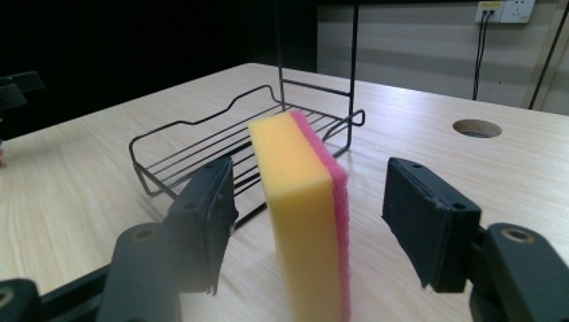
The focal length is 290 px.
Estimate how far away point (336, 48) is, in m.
1.61
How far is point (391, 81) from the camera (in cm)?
147.8
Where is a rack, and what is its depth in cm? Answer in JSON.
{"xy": [195, 144], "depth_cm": 38.4}
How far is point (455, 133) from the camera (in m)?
0.34
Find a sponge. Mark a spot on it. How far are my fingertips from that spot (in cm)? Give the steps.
Where the fingertips would meet: pixel (307, 177), depth: about 11.2 cm
Sponge: pixel (299, 195), depth: about 10.8 cm
Ahead = object depth - fingertip depth = 10.8 - 11.2 = -0.4 cm
Right of the fingertips: about -0.3 cm
Down from the fingertips: about 0.6 cm
Distance = sqrt(ahead^2 + right^2 + down^2) = sqrt((-0.4)^2 + (-0.3)^2 + 0.6^2) = 0.8 cm
